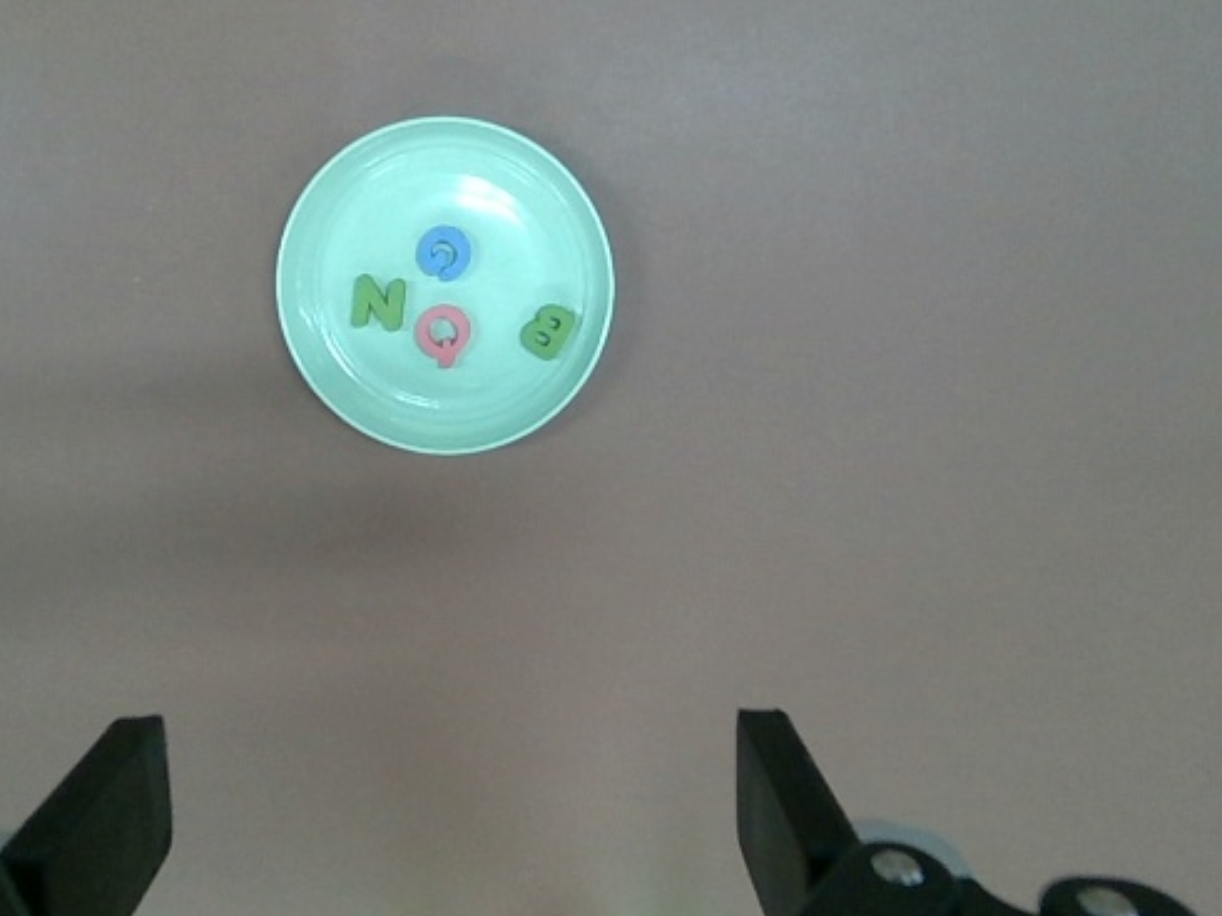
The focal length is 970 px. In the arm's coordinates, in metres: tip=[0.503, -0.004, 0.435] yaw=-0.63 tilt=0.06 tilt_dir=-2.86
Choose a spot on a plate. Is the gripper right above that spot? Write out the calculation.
Plate: at (446, 270)
Going straight down, the gripper lands at: (514, 364)
Error right in the image: about -0.040 m
Error up in the image: about 0.059 m
Image right, in the arm's axes = (cos(yaw), sin(yaw)) = (cos(-0.63), sin(-0.63)) = (0.808, -0.589)
Image up, in the arm's axes = (-sin(yaw), cos(yaw)) = (0.589, 0.808)
Move = error right * image right + error up * image up = -0.040 * (0.808, -0.589) + 0.059 * (0.589, 0.808) = (0.002, 0.071) m
Target = tip + move = (0.503, -0.004) + (0.002, 0.071) = (0.505, 0.067) m
Length of the move = sqrt(0.002^2 + 0.071^2) = 0.071 m
Lined up (within 0.02 m)? 0.071 >= 0.02, so no
